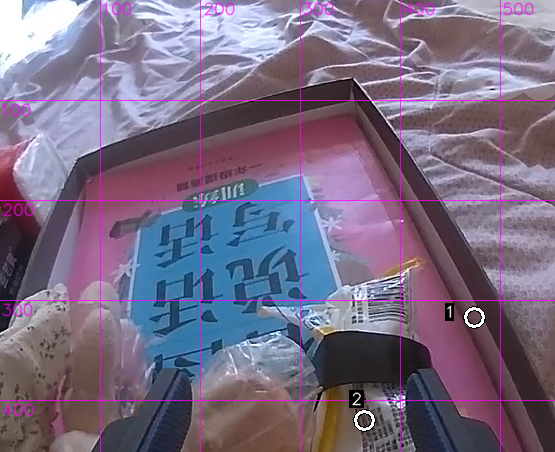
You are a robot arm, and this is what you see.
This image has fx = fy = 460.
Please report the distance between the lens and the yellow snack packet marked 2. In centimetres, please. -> Looks like 13.5 centimetres.
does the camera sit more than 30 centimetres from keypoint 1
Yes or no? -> No
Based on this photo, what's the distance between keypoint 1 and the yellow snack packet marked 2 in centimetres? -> Around 7.6 centimetres, point to point.
